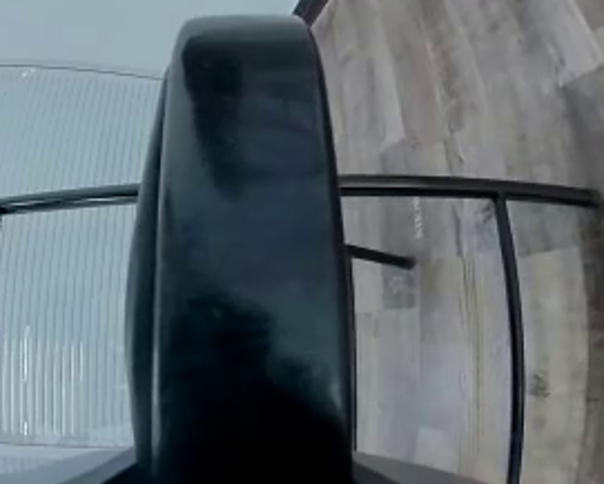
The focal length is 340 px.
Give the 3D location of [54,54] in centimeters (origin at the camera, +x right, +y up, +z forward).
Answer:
(-69.7, 58.8, 78.3)

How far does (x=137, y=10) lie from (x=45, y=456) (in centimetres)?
137.9

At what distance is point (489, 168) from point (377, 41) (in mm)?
481

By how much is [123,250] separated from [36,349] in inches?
13.23

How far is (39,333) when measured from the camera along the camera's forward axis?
63.9cm

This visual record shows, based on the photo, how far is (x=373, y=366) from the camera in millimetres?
717

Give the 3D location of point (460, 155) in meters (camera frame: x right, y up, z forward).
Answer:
(0.276, 0.153, 0.577)

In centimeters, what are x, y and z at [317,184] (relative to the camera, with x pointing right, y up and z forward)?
(0.5, 1.7, 10.2)

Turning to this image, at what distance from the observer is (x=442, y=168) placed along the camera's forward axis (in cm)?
61.2

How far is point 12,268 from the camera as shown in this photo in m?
0.638

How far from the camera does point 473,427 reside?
487 mm

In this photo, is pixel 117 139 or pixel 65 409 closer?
pixel 65 409

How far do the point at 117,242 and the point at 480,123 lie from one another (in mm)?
834

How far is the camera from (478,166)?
544 millimetres

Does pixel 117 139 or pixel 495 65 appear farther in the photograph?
pixel 117 139

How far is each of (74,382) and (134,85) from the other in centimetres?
85.6

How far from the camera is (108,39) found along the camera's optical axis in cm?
87.8

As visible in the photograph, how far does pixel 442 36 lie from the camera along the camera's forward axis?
24.74 inches

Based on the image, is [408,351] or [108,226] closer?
[408,351]

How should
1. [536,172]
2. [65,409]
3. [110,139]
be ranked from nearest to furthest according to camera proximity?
[536,172] < [65,409] < [110,139]

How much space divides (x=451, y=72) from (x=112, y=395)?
1.031 meters

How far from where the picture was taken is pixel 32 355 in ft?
2.030

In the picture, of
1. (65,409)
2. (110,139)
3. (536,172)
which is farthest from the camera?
(110,139)
